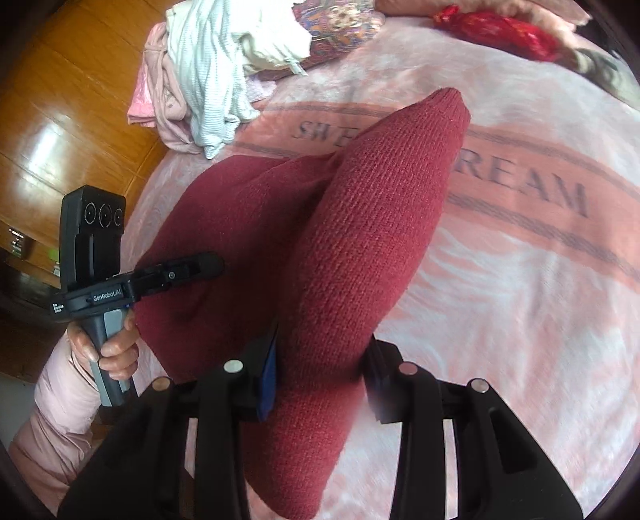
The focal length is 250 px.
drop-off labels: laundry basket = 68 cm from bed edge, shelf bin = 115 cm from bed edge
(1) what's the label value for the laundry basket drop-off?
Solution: 68 cm from bed edge
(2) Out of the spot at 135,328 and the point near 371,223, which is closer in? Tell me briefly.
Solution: The point near 371,223 is nearer.
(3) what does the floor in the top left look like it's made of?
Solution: It looks like glossy wood or a wood-look laminate.
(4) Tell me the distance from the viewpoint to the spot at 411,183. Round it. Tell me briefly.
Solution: The spot at 411,183 sits about 10 centimeters away.
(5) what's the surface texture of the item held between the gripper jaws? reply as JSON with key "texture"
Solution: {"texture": "ribbed knit"}
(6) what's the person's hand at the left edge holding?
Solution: It's holding a black and grey handheld gripper device with a camera-like module on top.
